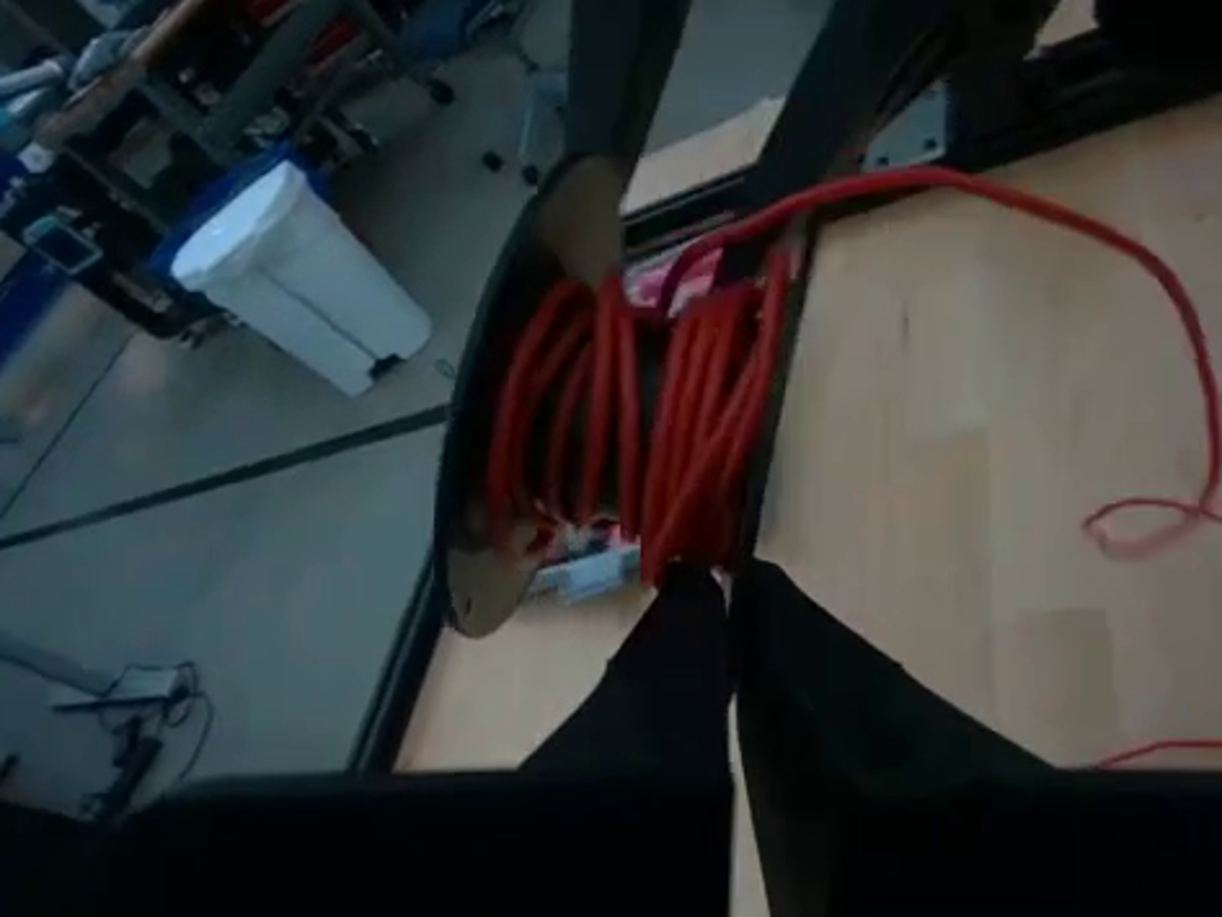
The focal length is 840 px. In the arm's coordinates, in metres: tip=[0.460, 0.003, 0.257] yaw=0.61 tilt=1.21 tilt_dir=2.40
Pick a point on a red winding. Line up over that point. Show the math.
Red winding: at (639, 412)
Where the gripper would land: (744, 605)
Offset right in the image ≈ -0.003 m
Offset up in the image ≈ 0.018 m
Image right, in the arm's axes = (cos(yaw), sin(yaw)) = (cos(0.61), sin(0.61)) = (0.820, 0.573)
Image up, in the arm's axes = (-sin(yaw), cos(yaw)) = (-0.573, 0.820)
Move = offset right × image right + offset up × image up = -0.003 × (0.820, 0.573) + 0.018 × (-0.573, 0.820) = (-0.013, 0.013) m
Target = tip + move = (0.460, 0.003) + (-0.013, 0.013) = (0.447, 0.016) m
Distance to move = √((-0.013)² + 0.013²) = 0.018 m
Lined up before moving (within 0.02 m)? 0.018 < 0.02, so yes
